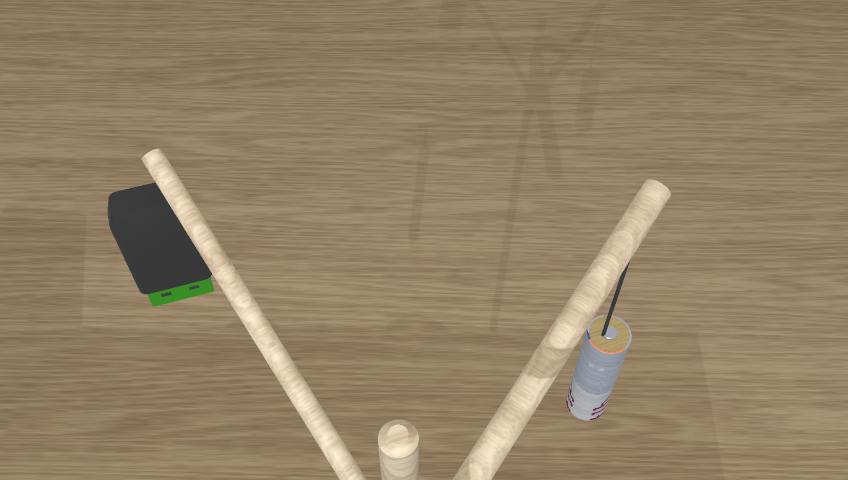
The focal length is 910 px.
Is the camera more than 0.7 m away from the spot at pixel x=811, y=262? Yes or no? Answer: Yes
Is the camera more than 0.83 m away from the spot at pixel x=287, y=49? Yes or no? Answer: Yes
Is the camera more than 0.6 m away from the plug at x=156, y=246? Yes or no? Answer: No
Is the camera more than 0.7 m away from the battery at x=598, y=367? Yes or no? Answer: No
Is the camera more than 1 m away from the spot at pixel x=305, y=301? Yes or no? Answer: Yes
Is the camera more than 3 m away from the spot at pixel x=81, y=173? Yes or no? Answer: No
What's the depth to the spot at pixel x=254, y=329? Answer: The distance between the lens and the spot at pixel x=254, y=329 is 0.25 m.
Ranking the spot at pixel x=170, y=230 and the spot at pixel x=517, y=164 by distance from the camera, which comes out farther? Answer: Between the spot at pixel x=517, y=164 and the spot at pixel x=170, y=230, the one that lies farther from the camera is the spot at pixel x=517, y=164.
